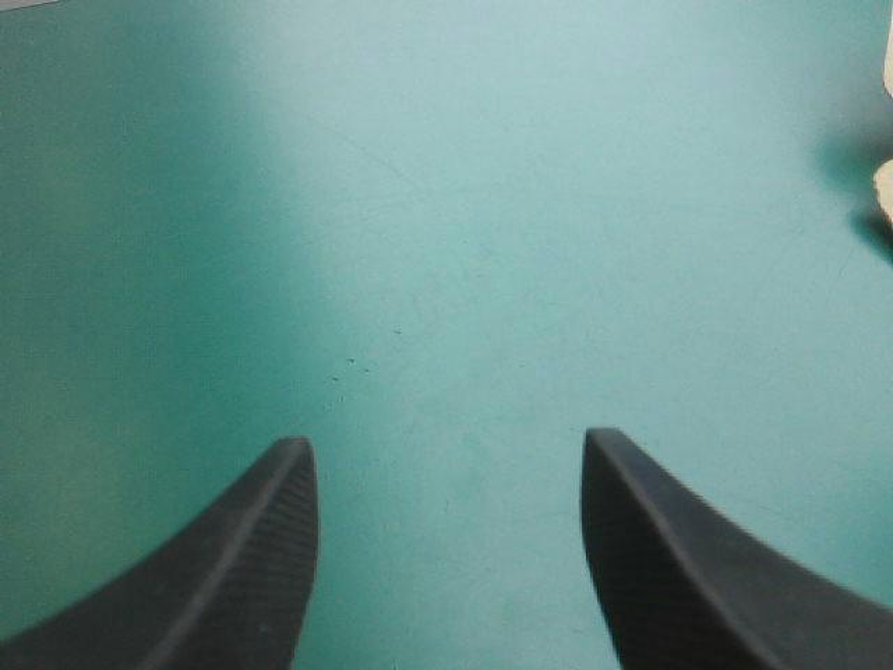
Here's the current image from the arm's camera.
The TCP must translate sideways to align with the box at (886, 196), by 23.4 centimetres right.
